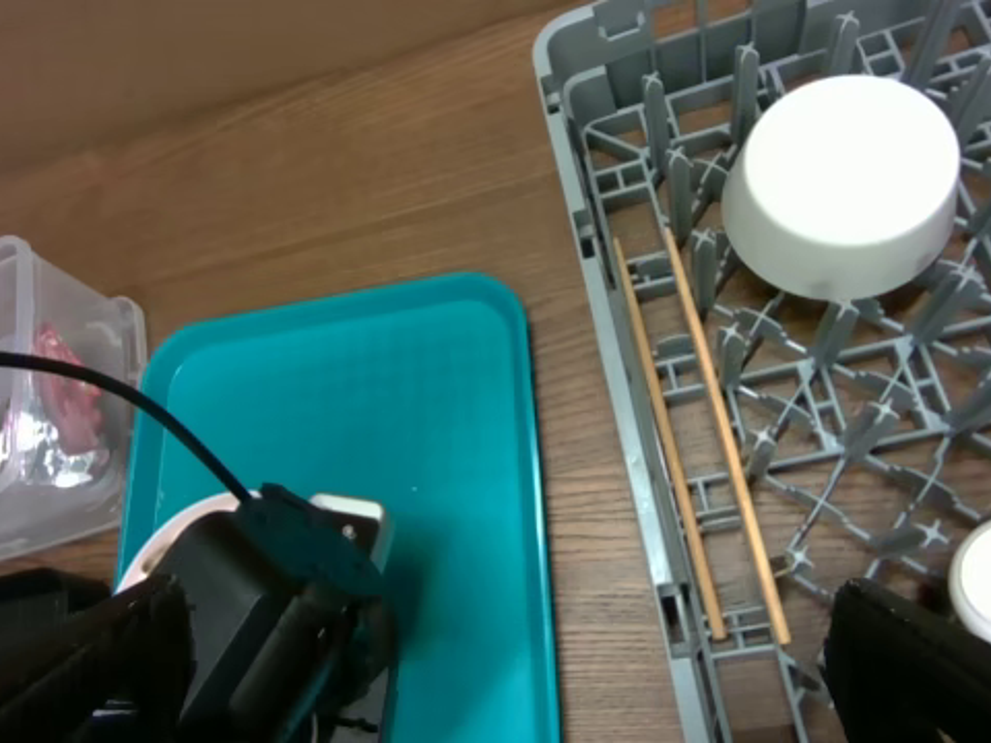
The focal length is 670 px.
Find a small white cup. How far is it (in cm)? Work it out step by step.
Pixel: (841, 184)
Opposite edges: (823, 298), (860, 74)
Apparent span = sqrt((860 - 823)^2 + (298 - 74)^2) = 227 px
Physical span ≈ 11.4 cm
Distance from the camera = focal length * physical span / apparent span = 670 * 11.4 / 227 = 33.6 cm
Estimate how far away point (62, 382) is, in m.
0.450
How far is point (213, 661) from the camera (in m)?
0.192
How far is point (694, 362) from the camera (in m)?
0.397
